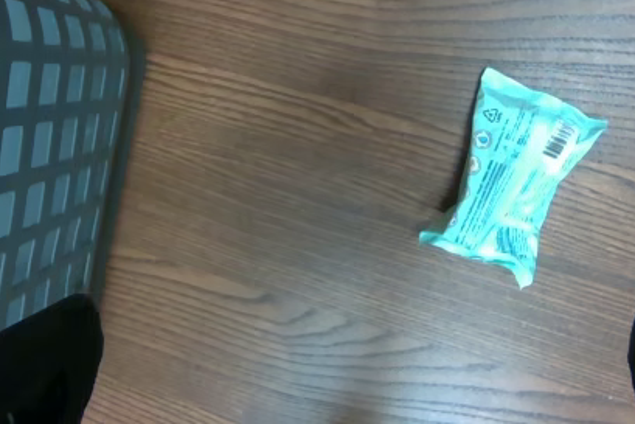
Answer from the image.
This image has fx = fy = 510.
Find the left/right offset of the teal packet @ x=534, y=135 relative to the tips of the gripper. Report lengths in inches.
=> 4.6 inches to the right, roughly.
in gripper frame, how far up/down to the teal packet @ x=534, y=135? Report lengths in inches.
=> Go 2.6 inches down.
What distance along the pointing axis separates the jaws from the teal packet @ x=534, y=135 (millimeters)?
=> Around 226 millimeters forward.
